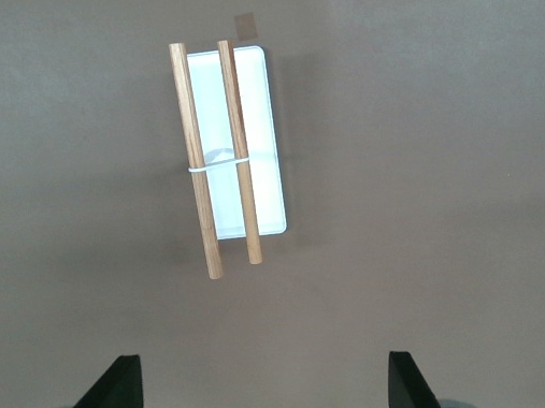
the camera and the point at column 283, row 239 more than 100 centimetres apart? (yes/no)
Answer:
no
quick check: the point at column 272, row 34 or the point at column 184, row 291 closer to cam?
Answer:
point at column 272, row 34
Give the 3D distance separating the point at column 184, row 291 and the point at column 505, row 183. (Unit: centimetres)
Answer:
46.0
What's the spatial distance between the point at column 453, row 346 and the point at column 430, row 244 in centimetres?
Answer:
16.5
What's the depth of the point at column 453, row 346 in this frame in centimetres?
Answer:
59.3
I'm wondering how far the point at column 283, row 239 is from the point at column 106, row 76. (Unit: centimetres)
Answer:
30.6
